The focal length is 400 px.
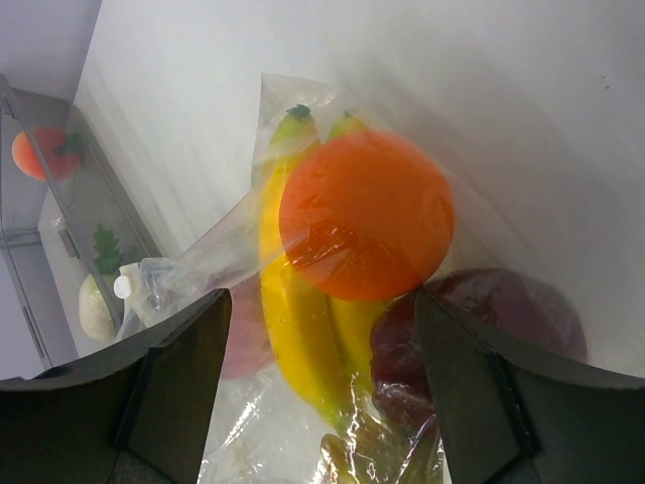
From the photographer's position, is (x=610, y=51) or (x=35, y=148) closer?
(x=610, y=51)

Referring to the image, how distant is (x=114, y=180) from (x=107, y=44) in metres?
0.163

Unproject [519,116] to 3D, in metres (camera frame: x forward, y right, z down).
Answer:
(0.186, 0.092, -0.062)

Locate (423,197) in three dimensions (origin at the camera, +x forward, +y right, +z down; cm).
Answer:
(14.5, 3.6, -1.8)

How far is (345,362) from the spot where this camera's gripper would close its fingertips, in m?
0.039

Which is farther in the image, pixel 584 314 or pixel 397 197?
pixel 584 314

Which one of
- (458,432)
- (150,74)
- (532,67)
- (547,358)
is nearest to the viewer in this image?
(547,358)

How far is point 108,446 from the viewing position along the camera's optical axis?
0.219 feet

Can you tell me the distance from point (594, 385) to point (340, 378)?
0.405 ft

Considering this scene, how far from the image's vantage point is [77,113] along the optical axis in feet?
1.812

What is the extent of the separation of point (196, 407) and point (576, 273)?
0.171m

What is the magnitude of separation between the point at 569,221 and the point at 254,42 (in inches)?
9.88

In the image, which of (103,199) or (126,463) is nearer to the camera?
(126,463)

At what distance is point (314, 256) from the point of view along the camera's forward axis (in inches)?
5.76

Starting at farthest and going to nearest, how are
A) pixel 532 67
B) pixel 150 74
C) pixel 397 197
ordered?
pixel 150 74, pixel 532 67, pixel 397 197

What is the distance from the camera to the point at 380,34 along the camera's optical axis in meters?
0.228

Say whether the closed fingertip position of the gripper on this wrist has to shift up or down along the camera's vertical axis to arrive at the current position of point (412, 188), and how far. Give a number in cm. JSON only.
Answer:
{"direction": "up", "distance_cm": 4.1}

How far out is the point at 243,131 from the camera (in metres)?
0.324

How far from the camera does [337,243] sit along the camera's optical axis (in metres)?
0.143

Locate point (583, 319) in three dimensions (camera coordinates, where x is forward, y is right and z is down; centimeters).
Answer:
(18.1, 11.9, 3.4)

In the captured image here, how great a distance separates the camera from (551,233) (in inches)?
7.28

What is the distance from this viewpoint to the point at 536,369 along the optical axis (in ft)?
0.239

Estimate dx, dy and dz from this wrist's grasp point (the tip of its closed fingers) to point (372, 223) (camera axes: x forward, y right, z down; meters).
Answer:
(-0.007, 0.018, -0.028)

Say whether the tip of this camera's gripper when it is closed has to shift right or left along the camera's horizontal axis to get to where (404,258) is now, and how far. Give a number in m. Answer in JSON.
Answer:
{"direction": "right", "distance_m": 0.030}

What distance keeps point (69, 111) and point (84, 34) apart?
10.8 centimetres

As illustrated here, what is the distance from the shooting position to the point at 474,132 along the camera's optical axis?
0.662 ft

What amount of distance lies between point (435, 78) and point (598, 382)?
0.187m
